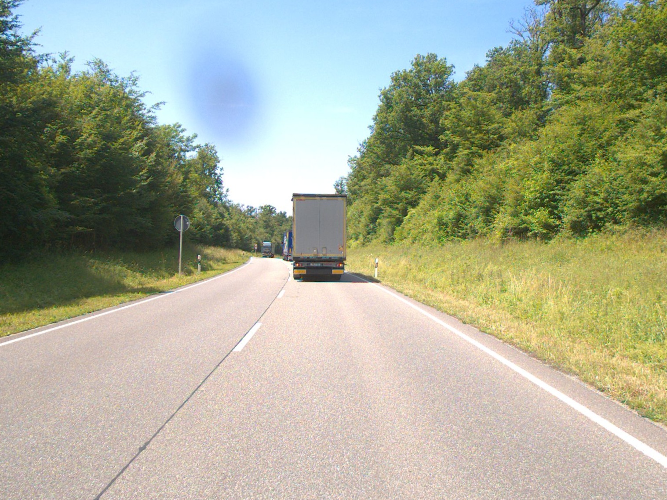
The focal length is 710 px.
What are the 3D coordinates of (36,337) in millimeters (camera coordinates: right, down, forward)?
(-5138, 1437, 12459)

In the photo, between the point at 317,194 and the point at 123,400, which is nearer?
the point at 123,400

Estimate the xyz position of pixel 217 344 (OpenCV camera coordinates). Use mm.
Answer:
(-1855, 1441, 11417)

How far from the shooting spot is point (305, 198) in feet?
107

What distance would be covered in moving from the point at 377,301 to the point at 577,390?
13.2 m

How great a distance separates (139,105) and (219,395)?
4439cm

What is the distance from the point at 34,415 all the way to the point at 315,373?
10.7 feet

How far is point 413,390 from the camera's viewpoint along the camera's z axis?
766 cm

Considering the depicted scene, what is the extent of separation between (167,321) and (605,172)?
19.7m

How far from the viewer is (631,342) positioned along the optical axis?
38.2 feet

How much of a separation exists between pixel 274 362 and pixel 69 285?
18134 mm

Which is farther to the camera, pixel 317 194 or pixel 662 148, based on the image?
pixel 317 194

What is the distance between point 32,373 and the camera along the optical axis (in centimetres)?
879

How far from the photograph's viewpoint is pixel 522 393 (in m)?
7.57

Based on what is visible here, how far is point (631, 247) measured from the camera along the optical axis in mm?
23247

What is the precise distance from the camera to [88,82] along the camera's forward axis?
3886cm

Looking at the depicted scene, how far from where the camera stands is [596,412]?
674 cm

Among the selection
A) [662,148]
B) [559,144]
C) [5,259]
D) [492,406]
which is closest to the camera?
[492,406]

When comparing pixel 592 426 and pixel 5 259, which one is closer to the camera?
pixel 592 426

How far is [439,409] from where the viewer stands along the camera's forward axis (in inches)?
267

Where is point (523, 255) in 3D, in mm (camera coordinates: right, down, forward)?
(8065, 230, 29842)

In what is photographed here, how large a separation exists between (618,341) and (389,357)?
4529 millimetres

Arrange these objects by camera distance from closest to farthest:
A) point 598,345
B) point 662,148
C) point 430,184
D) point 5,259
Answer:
1. point 598,345
2. point 662,148
3. point 5,259
4. point 430,184
